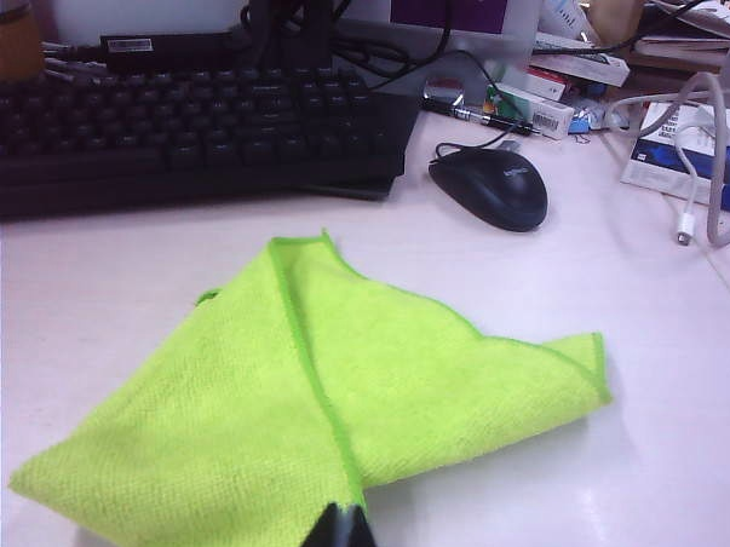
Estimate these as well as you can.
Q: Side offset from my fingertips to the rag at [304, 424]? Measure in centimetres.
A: 2.9 centimetres to the left or so.
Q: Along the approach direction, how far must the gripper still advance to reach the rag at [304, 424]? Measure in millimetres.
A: Around 100 millimetres to go.
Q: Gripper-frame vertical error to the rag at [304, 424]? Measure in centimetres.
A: It's 7.2 centimetres down.
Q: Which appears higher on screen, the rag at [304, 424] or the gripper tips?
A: In the 2D image, the rag at [304, 424] appears higher than the gripper tips.
